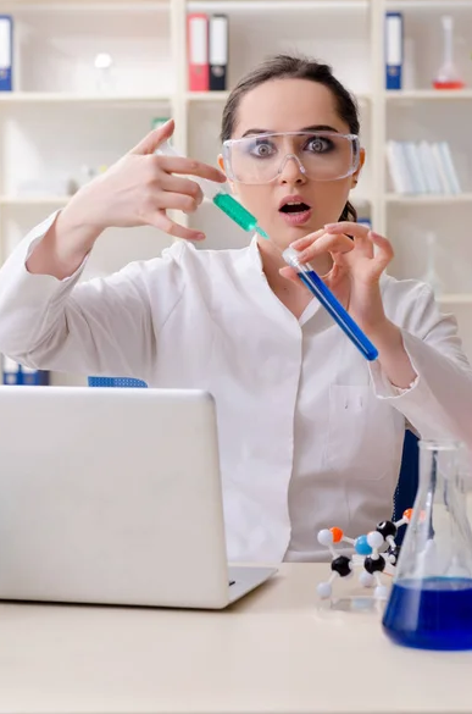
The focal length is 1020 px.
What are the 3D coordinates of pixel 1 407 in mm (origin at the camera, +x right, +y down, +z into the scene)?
(-232, 50, 1015)

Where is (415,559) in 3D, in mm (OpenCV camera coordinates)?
(154, 174, 882)

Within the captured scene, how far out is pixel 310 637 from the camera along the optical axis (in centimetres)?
92

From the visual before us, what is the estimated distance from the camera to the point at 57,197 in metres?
4.13

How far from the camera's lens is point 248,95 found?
1.72m

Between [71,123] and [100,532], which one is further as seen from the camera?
[71,123]

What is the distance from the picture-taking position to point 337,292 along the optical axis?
1.54 meters

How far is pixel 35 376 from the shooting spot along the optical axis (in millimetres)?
4123

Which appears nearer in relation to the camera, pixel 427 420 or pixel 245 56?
pixel 427 420

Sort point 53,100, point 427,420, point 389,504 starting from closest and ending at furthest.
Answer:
point 427,420 < point 389,504 < point 53,100

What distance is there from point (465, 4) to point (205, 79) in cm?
117

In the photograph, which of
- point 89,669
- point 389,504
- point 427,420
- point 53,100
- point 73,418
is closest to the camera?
point 89,669

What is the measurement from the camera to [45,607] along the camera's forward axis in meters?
1.03

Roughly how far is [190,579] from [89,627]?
11cm

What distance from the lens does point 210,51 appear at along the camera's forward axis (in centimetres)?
406

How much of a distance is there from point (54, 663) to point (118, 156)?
3710 mm

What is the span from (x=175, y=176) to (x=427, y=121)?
3.35 metres

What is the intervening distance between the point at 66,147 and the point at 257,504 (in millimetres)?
3093

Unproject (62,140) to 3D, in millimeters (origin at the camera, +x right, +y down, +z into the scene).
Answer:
(-736, -917, 4351)

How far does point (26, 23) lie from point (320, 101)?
9.93ft

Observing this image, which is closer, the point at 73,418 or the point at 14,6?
the point at 73,418

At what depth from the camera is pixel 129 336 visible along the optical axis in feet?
5.55

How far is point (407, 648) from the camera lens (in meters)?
0.87
